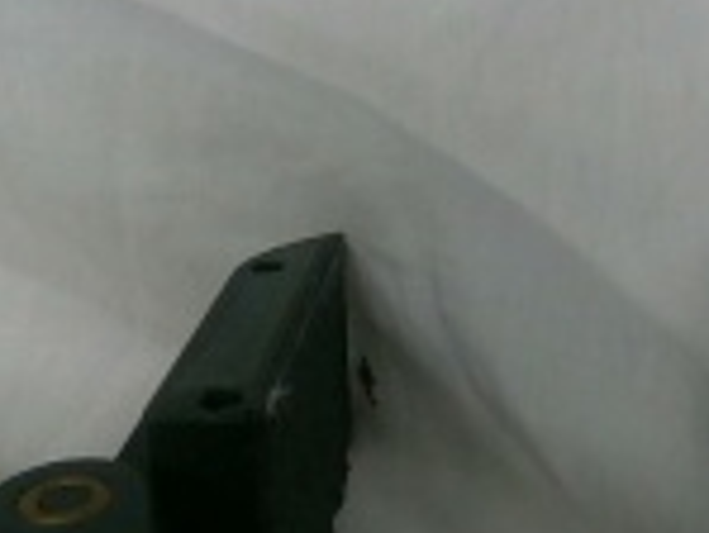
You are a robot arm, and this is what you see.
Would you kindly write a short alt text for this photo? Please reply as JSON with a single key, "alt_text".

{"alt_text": "Blurry close-up of a dark gripper finger against creased pale fabric"}

Measure the straight-line distance from the surface at column 502, row 449 to the point at column 554, row 402. (Unit: cm)

0.8

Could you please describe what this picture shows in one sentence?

A dark gripper finger with two holes in its top reaches in from the lower left over a softly creased, pale grey-white fabric, with a small dark mark visible just to the finger's right.

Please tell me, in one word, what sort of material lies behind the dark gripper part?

Fabric

Which lies at a shorter distance from the camera: the surface at column 359, row 35 or the point at column 554, row 402?

point at column 554, row 402

